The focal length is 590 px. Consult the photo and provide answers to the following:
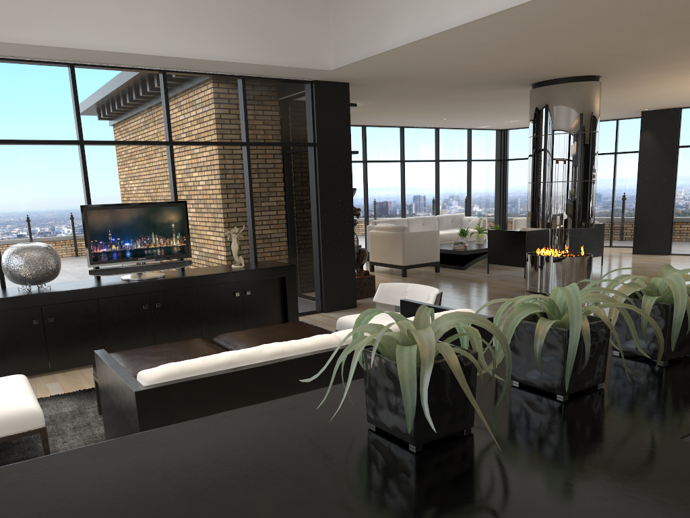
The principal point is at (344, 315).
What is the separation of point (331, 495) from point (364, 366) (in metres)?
0.28

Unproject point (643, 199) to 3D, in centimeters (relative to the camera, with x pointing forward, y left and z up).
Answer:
(1161, -582, 228)

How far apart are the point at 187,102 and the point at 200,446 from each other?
585 centimetres

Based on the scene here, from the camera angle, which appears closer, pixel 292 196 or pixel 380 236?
pixel 292 196

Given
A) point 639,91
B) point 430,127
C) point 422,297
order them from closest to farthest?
point 422,297 → point 639,91 → point 430,127

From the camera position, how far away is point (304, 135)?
22.9 ft

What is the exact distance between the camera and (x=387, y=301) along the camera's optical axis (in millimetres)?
5286

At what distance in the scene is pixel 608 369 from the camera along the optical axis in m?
1.40

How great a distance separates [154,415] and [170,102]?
4.61m

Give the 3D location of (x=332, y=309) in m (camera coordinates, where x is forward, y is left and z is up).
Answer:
(7.46, 0.16, 0.08)

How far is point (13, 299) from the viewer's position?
490 cm

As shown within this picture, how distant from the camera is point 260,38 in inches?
230

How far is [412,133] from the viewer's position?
12757 millimetres

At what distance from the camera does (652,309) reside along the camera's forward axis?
141 centimetres

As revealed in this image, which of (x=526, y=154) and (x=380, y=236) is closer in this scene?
(x=380, y=236)

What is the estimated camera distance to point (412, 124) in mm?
12186

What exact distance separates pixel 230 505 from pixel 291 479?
11 centimetres

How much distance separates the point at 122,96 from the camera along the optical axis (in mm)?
5841

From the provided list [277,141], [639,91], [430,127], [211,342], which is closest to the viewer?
[211,342]

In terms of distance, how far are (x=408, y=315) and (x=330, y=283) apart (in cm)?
343

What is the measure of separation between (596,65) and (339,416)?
6.79 m

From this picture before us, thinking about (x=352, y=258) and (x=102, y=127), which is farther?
(x=352, y=258)

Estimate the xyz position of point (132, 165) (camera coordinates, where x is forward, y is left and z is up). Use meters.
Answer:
(5.99, 2.14, 1.51)
